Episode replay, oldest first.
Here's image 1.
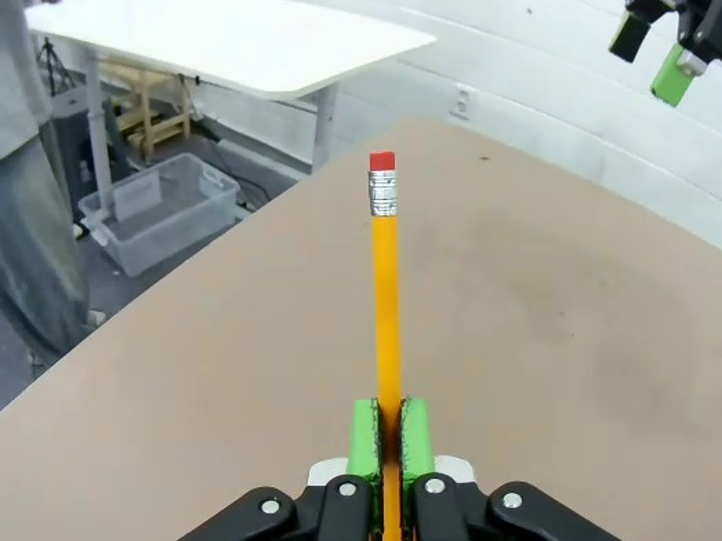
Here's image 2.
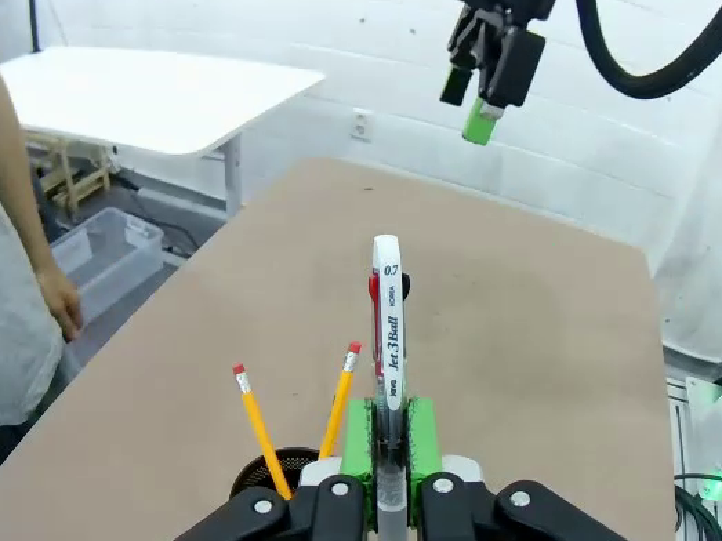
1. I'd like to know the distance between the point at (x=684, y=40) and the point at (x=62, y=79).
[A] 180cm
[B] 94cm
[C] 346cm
[A]
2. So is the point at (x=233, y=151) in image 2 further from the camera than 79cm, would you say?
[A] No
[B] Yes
[B]
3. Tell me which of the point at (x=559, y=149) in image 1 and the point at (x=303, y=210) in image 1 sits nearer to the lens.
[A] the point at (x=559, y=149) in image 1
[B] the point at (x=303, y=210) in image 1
[B]
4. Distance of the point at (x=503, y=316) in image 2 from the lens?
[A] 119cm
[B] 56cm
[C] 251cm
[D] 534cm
[B]
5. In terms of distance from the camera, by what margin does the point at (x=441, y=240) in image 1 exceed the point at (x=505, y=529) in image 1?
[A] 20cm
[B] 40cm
[B]
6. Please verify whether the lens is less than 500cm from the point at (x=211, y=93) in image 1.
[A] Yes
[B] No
[A]
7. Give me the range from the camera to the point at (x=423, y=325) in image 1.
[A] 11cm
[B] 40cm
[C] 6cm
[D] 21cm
[B]
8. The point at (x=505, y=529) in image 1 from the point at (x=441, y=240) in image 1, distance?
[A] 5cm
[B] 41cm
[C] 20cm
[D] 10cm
[B]
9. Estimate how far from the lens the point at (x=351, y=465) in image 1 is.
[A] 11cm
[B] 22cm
[A]
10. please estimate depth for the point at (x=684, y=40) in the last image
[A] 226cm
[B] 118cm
[B]
